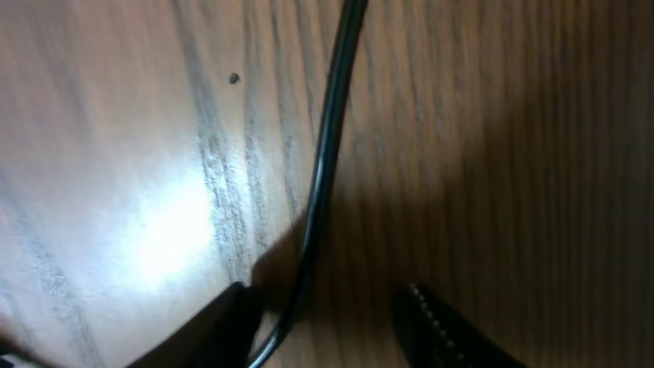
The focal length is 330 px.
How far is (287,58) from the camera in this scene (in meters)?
0.085

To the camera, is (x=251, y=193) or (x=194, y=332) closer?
(x=194, y=332)

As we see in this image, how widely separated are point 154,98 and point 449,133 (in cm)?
7.9

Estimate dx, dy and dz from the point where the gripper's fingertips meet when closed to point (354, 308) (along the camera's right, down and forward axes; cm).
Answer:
(0.8, 0.3, 0.3)

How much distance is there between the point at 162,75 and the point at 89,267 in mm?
64

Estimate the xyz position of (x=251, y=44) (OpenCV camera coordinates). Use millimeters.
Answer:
(-20, -36, 85)

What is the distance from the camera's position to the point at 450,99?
0.085 meters

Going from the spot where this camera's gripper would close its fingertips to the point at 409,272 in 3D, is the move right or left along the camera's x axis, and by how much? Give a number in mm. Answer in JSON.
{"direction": "right", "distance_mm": 24}

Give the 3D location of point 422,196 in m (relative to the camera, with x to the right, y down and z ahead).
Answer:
(0.025, 0.003, 0.090)

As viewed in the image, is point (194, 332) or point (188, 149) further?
point (188, 149)

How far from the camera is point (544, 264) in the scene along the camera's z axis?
0.092 meters

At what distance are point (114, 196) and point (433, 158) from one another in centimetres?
9.1

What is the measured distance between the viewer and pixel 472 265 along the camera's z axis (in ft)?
0.305

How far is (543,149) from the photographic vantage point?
3.36 inches

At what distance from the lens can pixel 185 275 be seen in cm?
10.0

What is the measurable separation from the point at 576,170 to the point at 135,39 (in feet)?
0.396

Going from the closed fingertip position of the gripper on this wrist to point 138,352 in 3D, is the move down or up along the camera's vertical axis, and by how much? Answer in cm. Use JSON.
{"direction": "down", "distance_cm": 2.1}

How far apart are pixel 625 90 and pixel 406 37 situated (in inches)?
2.20

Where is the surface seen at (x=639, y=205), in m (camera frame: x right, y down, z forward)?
(0.082, 0.006, 0.087)

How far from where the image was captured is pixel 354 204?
0.301 feet

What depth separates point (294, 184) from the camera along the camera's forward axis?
0.301 feet

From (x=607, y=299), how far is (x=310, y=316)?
0.085 meters

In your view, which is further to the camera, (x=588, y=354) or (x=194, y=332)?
(x=588, y=354)

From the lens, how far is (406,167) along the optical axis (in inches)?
3.50

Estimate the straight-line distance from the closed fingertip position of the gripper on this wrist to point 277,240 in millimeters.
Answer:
22
